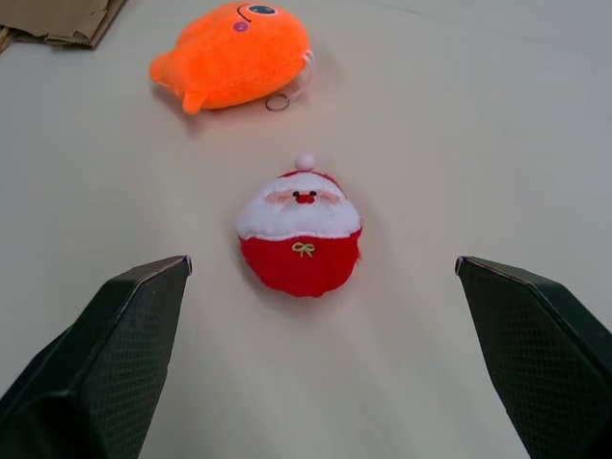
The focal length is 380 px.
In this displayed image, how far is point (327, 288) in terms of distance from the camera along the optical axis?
180 millimetres

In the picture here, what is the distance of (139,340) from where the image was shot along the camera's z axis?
7.0cm

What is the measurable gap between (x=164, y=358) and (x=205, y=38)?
0.725 ft

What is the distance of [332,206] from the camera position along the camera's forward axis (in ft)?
0.602

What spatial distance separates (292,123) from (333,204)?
0.368 ft

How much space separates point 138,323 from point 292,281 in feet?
0.363

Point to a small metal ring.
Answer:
[278, 100]

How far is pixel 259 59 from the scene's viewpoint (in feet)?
0.793

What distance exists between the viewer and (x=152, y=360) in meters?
0.075

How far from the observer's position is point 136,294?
0.070 metres

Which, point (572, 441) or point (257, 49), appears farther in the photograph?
point (257, 49)

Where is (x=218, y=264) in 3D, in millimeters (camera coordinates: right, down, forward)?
(-48, 19, 210)

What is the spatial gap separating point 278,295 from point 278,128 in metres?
0.126

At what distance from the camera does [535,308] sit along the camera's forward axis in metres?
0.070

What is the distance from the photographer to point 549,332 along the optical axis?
6.6 cm

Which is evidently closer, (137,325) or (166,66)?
(137,325)

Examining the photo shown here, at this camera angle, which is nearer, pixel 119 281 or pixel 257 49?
pixel 119 281

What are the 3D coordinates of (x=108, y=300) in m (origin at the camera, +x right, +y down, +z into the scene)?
(-0.036, 0.013, 0.068)
